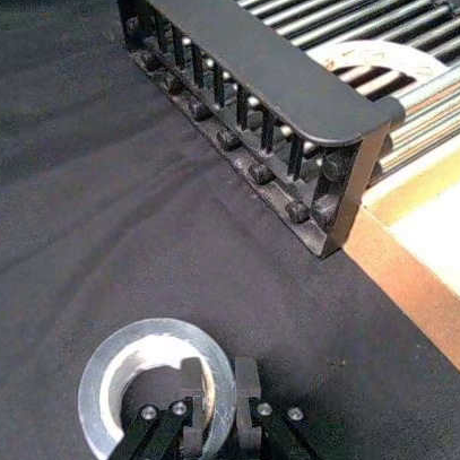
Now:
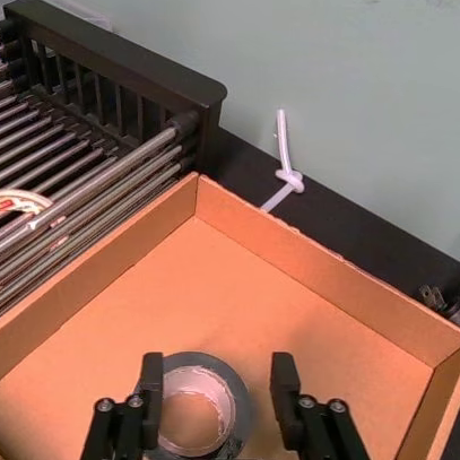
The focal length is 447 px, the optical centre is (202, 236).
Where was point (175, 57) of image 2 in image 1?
out of view
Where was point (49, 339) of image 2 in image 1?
[431, 200]
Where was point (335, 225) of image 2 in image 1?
out of view
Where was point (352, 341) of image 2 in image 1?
out of view
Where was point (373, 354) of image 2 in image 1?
out of view
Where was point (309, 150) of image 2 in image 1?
out of view
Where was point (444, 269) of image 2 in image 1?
out of view
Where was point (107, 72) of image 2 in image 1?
out of view
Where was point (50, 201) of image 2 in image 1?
[433, 57]
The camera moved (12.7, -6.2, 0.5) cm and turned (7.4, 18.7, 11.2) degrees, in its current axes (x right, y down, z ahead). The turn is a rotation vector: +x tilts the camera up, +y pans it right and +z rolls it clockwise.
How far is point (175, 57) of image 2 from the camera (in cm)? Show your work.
In image 1: out of view, so can't triangulate
Estimated depth: about 41.1 cm
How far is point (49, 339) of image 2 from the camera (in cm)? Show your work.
In image 1: (431, 200)
Lens distortion: small
With the camera's turn undone = (431, 200) rotated by (-7.4, -18.7, -11.2) degrees = (263, 233)
Shift in x = 263 - 49 = 214 px
Pixels from centre = 263 - 202 = 61 px
Depth = (focal length * move right - pixels from centre * move ahead) / shift = (447 * 12.7 - 61 * 0.5) / 214 = (5676.9 - 30.5) / 214 = 5646.4 / 214 = 26.4 cm
